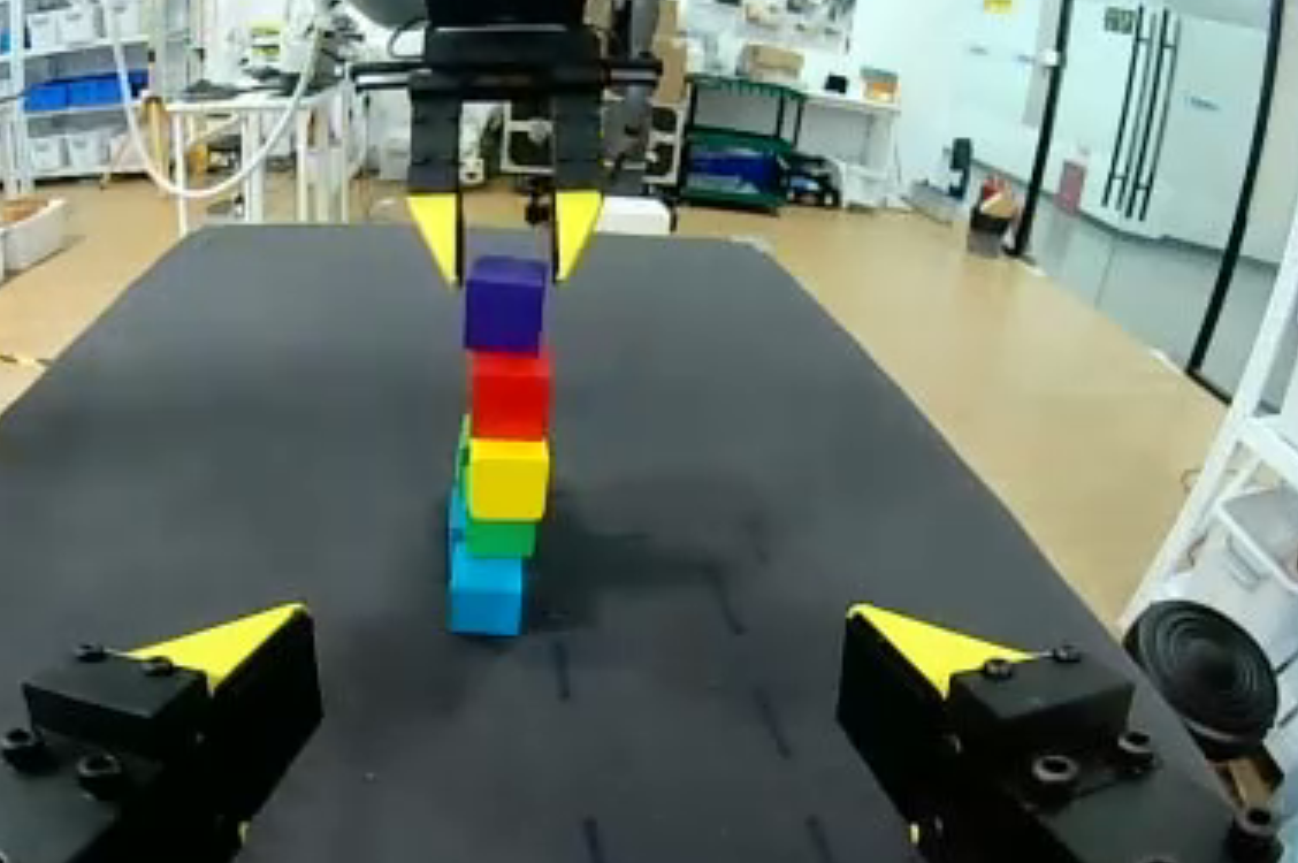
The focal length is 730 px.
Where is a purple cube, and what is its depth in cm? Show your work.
Location: (502, 284)
Endpoints: (501, 349), (509, 256)
Size in the image = sqrt((509 - 501)^2 + (349 - 256)^2) = 93 px
Real size: about 3.6 cm
Distance = focal length * real size / size in the image = 730 * 3.6 / 93 = 28.3 cm
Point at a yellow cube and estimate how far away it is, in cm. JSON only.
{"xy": [509, 471], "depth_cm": 28.0}
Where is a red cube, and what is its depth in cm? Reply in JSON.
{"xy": [509, 384], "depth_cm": 27.8}
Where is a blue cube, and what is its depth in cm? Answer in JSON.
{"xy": [488, 585], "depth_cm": 29.4}
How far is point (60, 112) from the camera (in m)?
3.406
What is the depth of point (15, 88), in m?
3.236
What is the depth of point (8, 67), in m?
3.202
